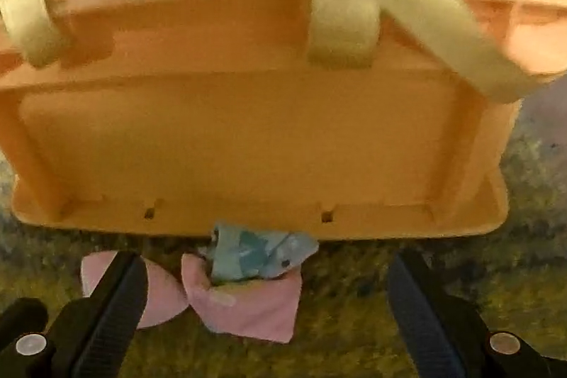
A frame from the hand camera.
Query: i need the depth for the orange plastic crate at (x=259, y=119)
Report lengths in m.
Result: 0.176 m.
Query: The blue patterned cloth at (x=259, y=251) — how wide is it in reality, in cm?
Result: 2.2 cm.
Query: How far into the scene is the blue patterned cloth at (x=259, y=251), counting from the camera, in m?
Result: 0.187 m.
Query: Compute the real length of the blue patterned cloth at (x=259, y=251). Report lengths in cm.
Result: 5.0 cm.
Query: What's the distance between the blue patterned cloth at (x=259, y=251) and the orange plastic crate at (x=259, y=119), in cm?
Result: 5.8 cm.
